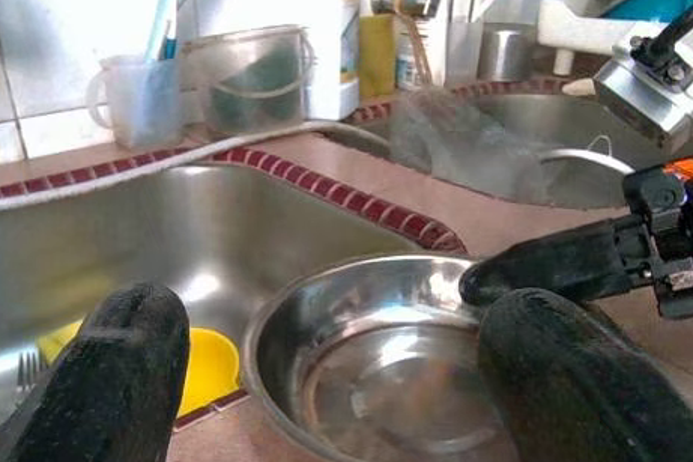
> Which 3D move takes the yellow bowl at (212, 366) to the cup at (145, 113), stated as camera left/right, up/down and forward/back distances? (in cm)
left: 7.7 / up: 21.4 / forward: 11.1
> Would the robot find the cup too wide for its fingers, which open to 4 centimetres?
Yes.
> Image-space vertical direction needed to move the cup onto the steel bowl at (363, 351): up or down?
down
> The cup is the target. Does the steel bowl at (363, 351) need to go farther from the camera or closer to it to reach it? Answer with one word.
farther
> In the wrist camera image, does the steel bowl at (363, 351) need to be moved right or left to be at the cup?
left
